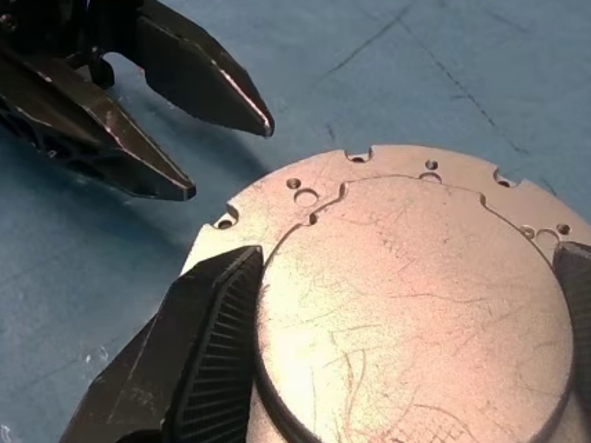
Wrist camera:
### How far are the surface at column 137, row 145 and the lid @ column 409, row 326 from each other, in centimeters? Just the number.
7.8

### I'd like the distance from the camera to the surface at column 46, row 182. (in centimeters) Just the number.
19.1

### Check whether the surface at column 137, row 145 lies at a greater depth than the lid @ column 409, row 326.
yep

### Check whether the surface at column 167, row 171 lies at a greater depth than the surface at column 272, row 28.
nope

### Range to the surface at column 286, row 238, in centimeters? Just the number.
10.8

